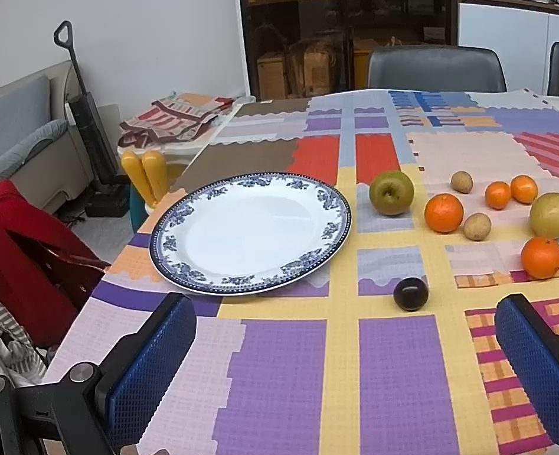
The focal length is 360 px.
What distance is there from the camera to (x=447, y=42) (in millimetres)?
1183

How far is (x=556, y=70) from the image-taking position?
772 mm

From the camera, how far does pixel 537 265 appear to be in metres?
0.253

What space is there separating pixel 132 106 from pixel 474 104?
1794 millimetres

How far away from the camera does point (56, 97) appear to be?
177.6 cm

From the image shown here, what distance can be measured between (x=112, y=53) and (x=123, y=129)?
59.3cm

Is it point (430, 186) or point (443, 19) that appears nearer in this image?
point (430, 186)

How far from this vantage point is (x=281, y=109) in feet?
2.493

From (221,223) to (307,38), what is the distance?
1.259m

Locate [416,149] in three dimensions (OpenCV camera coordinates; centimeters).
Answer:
(20.5, -11.7, 51.1)

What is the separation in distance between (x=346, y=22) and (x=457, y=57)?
610 millimetres

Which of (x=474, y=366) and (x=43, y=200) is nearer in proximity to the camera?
(x=474, y=366)

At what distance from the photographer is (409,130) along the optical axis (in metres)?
0.573

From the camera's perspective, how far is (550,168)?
0.409 m

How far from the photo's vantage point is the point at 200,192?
457 millimetres

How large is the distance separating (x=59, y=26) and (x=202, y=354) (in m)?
1.903

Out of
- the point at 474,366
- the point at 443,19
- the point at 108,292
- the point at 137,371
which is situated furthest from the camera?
the point at 443,19

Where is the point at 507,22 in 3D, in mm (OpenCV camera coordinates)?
(810, -748, 978)

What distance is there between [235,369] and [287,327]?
5.4 cm

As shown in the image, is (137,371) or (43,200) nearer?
(137,371)

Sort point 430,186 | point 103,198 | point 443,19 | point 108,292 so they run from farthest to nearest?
point 103,198 → point 443,19 → point 430,186 → point 108,292

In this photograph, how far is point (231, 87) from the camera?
1.728 m

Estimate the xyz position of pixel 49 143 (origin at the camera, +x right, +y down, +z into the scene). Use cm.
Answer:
(-127.6, -40.6, 165.9)
